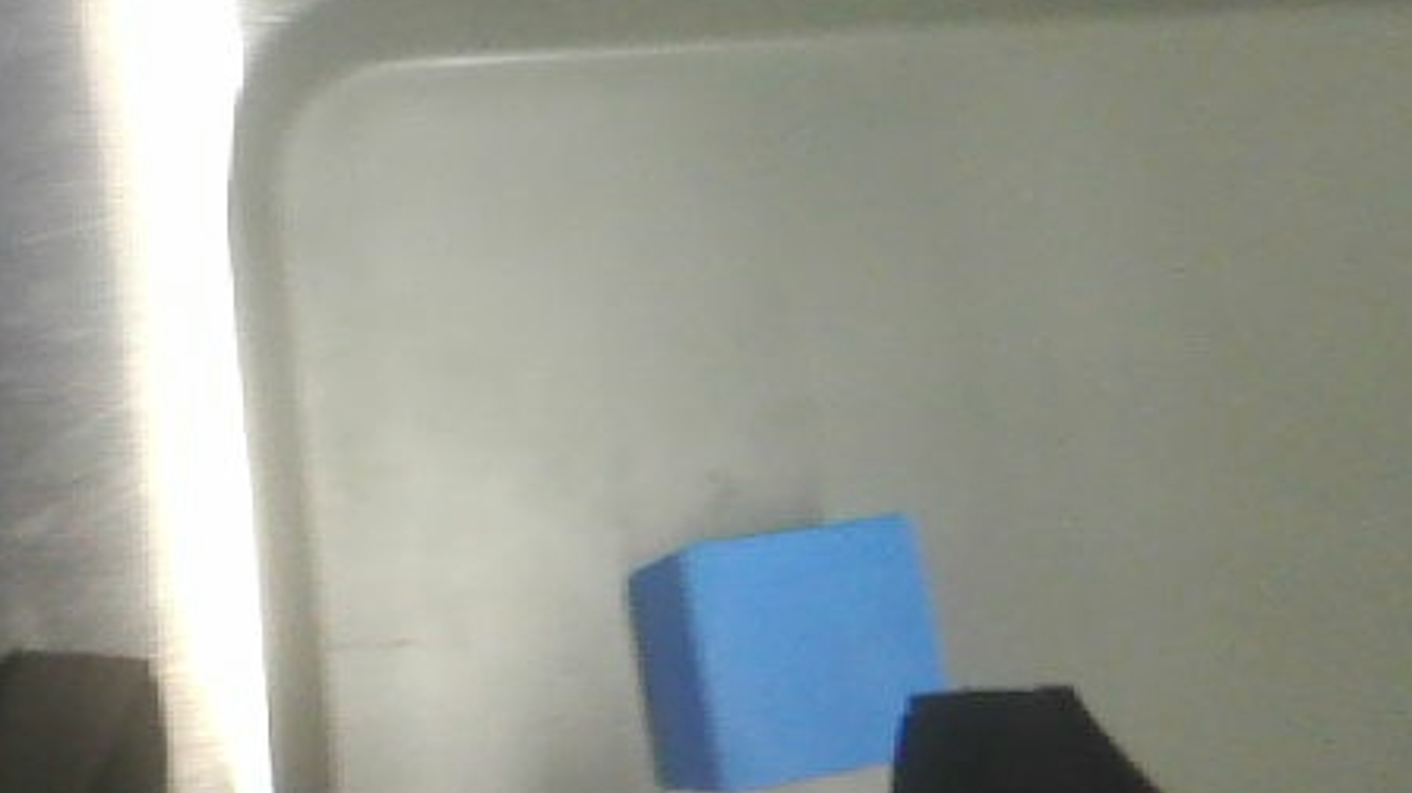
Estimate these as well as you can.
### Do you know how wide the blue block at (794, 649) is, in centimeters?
Somewhere near 4.7 centimeters.

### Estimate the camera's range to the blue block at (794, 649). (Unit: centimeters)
The blue block at (794, 649) sits about 22.5 centimeters away.

